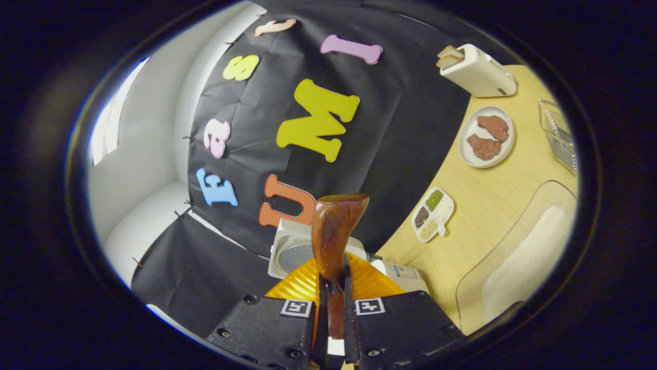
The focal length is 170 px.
Question: Tell me which of the point at (386,115) and the point at (313,177) sits nearer to the lens.
Answer: the point at (386,115)

Question: Estimate how far from the lens the point at (322,234) is. I need it in cm.
Answer: 9.0 cm

Question: Which is further off, the point at (380,75) or the point at (456,174)?
Answer: the point at (380,75)

